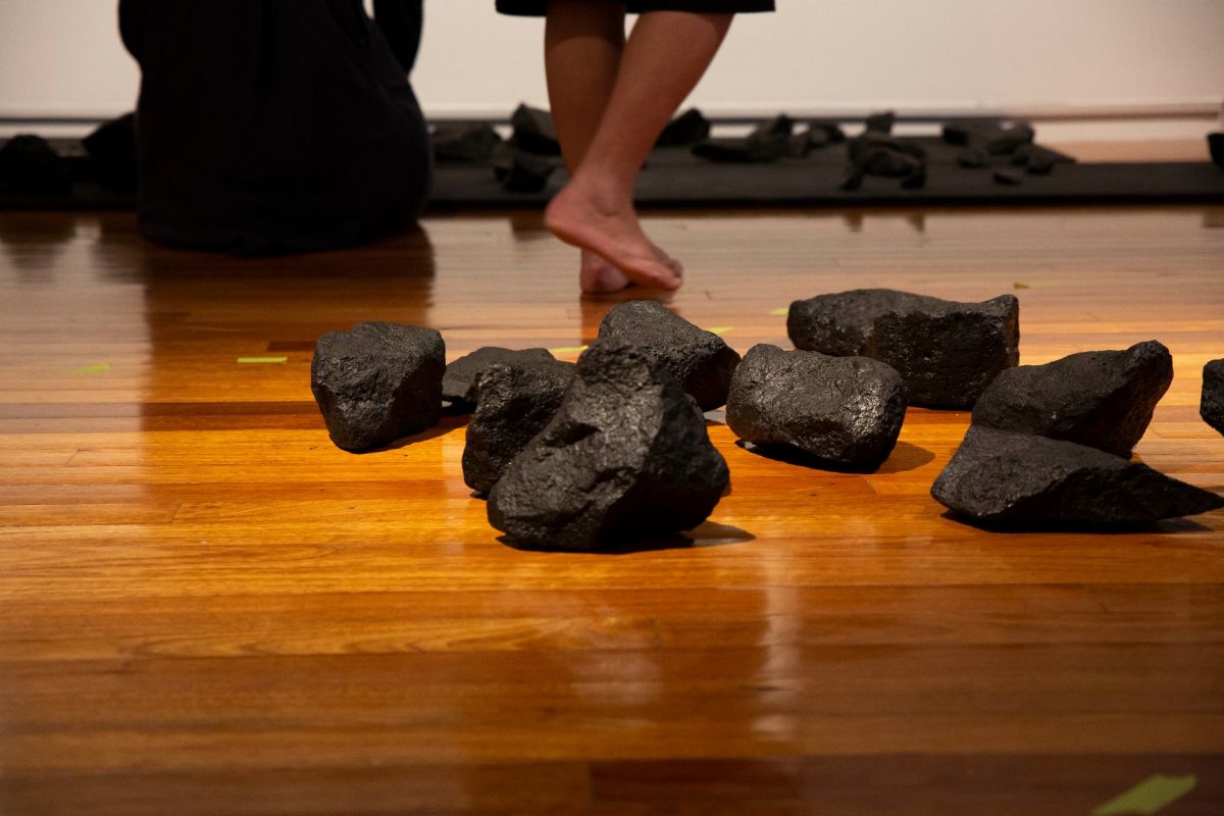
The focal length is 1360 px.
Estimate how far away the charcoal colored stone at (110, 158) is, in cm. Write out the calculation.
Endpoints: (126, 114), (126, 194)
Physical size ≈ 19.1 cm
Size in the image = 194 - 114 = 80 px
Depth = focal length · physical size / size in the image = 1360 · 19.1 / 80 = 324.7 cm
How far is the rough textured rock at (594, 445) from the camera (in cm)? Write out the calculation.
Endpoints: (652, 355), (523, 548)
Physical size ≈ 20.5 cm
Size in the image = √((652 - 523)² + (548 - 355)²) = 232 px
Depth = focal length · physical size / size in the image = 1360 · 20.5 / 232 = 120.2 cm
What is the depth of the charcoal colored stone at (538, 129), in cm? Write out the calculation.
Endpoints: (535, 107), (535, 154)
Physical size ≈ 13.2 cm
Size in the image = 154 - 107 = 47 px
Depth = focal length · physical size / size in the image = 1360 · 13.2 / 47 = 382.0 cm
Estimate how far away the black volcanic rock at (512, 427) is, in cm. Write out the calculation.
Endpoints: (572, 363), (468, 487)
Physical size ≈ 16.0 cm
Size in the image = √((572 - 468)² + (487 - 363)²) = 162 px
Depth = focal length · physical size / size in the image = 1360 · 16.0 / 162 = 134.3 cm
